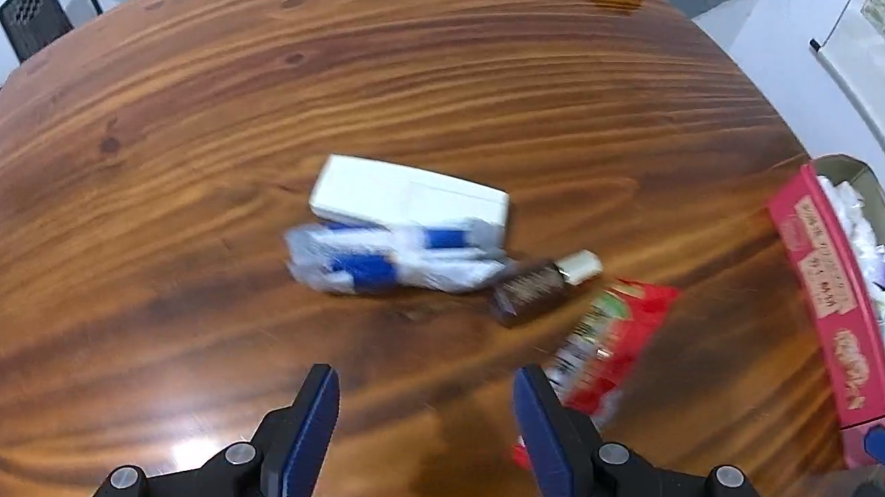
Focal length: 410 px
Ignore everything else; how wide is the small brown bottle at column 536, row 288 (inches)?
0.9in.
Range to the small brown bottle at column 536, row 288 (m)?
0.191m.
